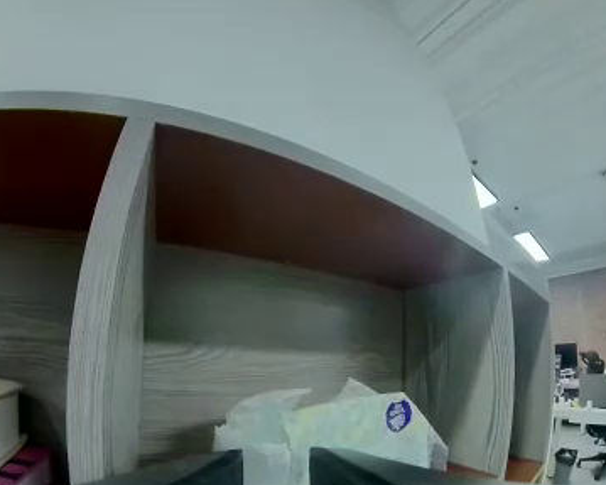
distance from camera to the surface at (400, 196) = 0.157 metres
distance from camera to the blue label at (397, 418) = 0.134 metres
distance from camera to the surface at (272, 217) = 0.170 metres
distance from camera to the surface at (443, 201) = 0.506 metres
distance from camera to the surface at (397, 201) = 0.153 metres
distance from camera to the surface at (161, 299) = 0.184 metres
